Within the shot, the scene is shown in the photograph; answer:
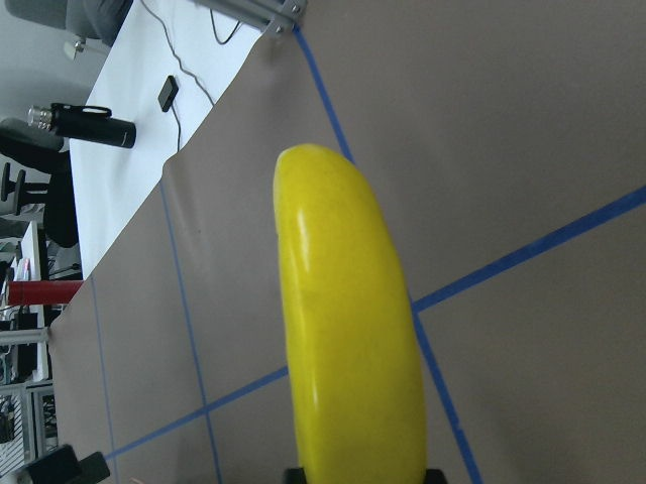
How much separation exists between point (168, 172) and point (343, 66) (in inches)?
17.87

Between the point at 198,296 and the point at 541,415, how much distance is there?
1.760 feet

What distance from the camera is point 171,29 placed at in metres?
0.937

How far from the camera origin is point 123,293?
966 millimetres

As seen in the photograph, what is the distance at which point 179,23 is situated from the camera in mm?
915

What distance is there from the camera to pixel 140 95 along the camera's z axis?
3.363ft

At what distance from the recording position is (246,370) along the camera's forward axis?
633 mm

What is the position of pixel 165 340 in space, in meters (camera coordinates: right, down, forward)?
(-0.279, 0.177, 0.821)

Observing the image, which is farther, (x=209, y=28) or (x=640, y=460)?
(x=209, y=28)

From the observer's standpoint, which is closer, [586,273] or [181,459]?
[586,273]

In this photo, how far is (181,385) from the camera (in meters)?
0.777

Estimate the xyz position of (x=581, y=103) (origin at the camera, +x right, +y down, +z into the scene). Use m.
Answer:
(0.181, -0.096, 0.326)

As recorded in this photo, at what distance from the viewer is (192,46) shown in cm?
87.4

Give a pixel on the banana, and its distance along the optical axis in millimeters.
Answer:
[348, 344], 113 millimeters

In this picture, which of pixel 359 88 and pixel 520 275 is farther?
pixel 359 88

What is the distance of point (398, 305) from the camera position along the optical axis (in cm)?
12.1

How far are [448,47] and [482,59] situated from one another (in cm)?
3.8
